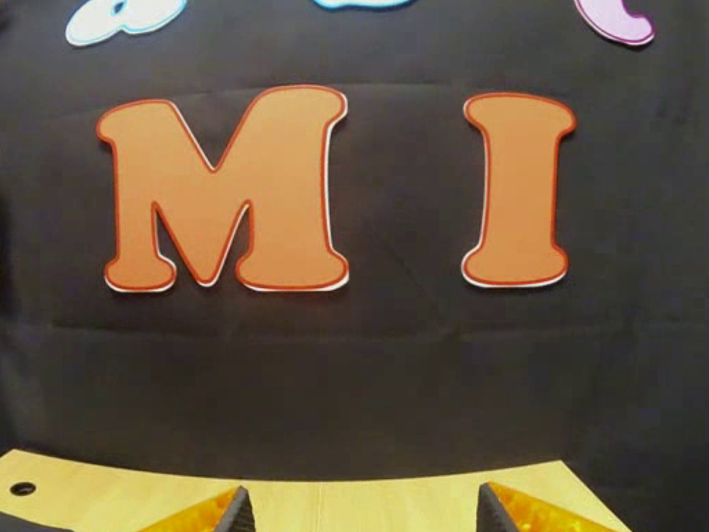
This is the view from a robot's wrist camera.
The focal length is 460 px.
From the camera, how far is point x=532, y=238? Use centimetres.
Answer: The camera is 55.5 centimetres from point x=532, y=238.
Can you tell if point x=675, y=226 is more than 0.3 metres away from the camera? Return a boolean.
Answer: true
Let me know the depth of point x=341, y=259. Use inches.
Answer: I'd estimate 21.4 inches.
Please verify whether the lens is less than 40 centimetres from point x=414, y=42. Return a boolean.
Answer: false
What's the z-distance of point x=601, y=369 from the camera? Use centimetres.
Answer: Its depth is about 61.5 centimetres.
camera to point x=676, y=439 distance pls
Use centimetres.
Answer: Roughly 57.9 centimetres.
